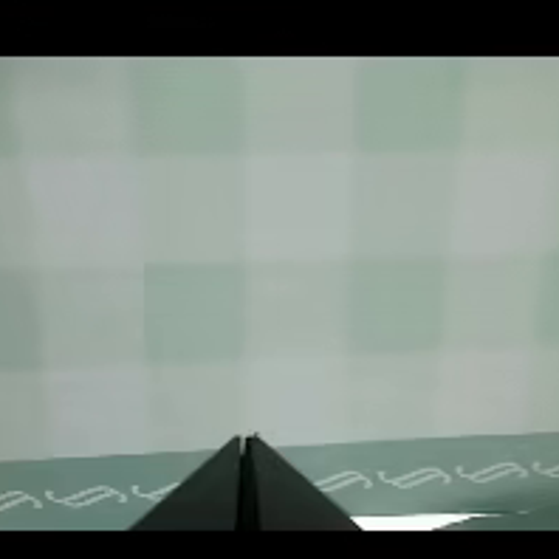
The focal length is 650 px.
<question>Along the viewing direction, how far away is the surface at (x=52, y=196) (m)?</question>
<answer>Depth: 0.242 m.</answer>
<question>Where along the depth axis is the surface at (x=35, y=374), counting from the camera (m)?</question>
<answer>Approximately 0.254 m.</answer>
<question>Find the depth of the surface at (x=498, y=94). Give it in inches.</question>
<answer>The camera is 10.3 in from the surface at (x=498, y=94).</answer>
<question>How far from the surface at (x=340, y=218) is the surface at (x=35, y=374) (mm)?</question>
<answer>Best guess: 138 mm.</answer>
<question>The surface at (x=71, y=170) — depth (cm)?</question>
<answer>The camera is 24.2 cm from the surface at (x=71, y=170).</answer>
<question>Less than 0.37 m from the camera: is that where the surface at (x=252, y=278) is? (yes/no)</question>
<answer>Yes</answer>
